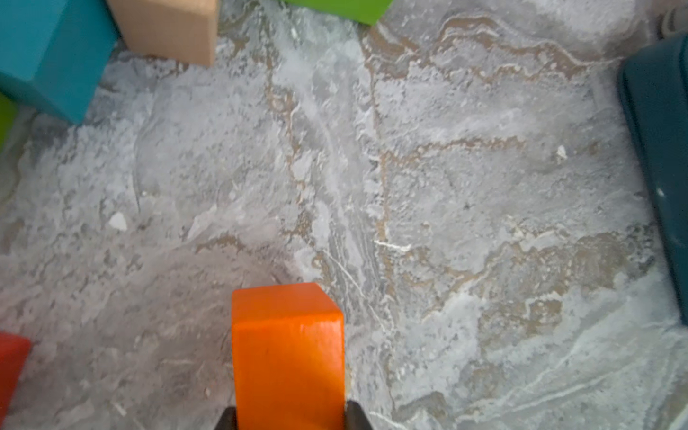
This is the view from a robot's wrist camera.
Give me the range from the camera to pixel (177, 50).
About 9.9 cm.
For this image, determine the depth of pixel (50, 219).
About 8.7 cm.
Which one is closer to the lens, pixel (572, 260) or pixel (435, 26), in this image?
Pixel (435, 26).
